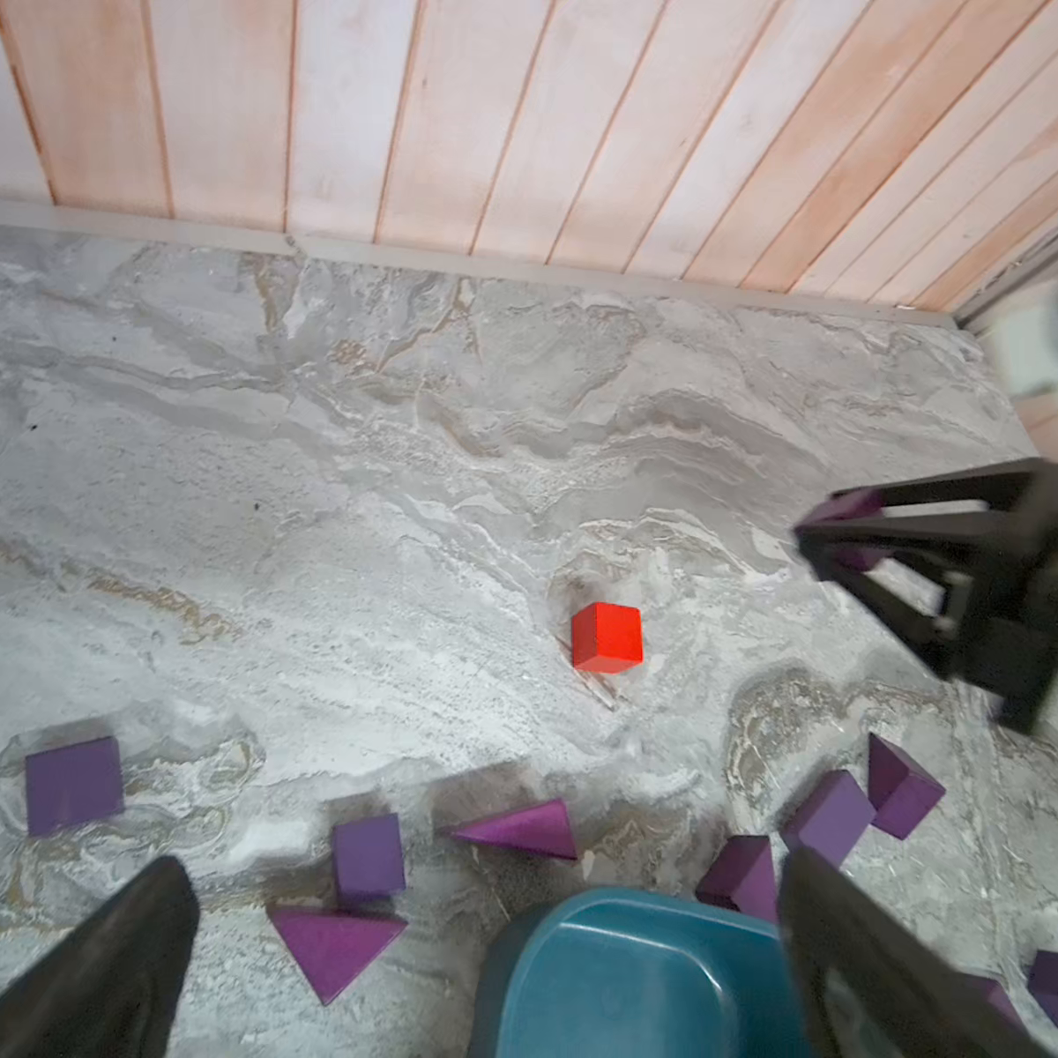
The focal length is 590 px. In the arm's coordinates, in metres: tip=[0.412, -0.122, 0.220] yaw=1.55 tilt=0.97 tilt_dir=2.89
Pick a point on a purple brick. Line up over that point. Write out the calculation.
Purple brick: pixel (73, 777)
Spot straight below the gripper: (345, 865)
Error right in the picture ≈ -0.110 m
Error up in the picture ≈ 0.030 m
Picture right, in the arm's axes = (cos(yaw), sin(yaw)) = (cos(1.55), sin(1.55)) = (0.021, 1.000)
Picture up, in the arm's axes = (-sin(yaw), cos(yaw)) = (-1.000, 0.021)
Move = error right * picture right + error up * picture up = -0.110 * (0.021, 1.000) + 0.030 * (-1.000, 0.021) = (-0.032, -0.109) m
Target = tip + move = (0.412, -0.122) + (-0.032, -0.109) = (0.380, -0.231) m
Distance to move = sqrt((-0.032)^2 + (-0.109)^2) = 0.114 m
Lined up before the move (within 0.02 m)? 0.114 >= 0.02, so no
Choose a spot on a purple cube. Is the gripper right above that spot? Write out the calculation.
Purple cube: pixel (831, 821)
Spot straight below the gripper: (345, 865)
Error right in the picture ≈ 0.276 m
Error up in the picture ≈ 0.019 m
Picture right, in the arm's axes = (cos(yaw), sin(yaw)) = (cos(1.55), sin(1.55)) = (0.021, 1.000)
Picture up, in the arm's axes = (-sin(yaw), cos(yaw)) = (-1.000, 0.021)
Move = error right * picture right + error up * picture up = 0.276 * (0.021, 1.000) + 0.019 * (-1.000, 0.021) = (-0.013, 0.276) m
Target = tip + move = (0.412, -0.122) + (-0.013, 0.276) = (0.399, 0.154) m
Distance to move = sqrt((-0.013)^2 + 0.276^2) = 0.276 m
Lined up (within 0.02 m)? 0.276 >= 0.02, so no
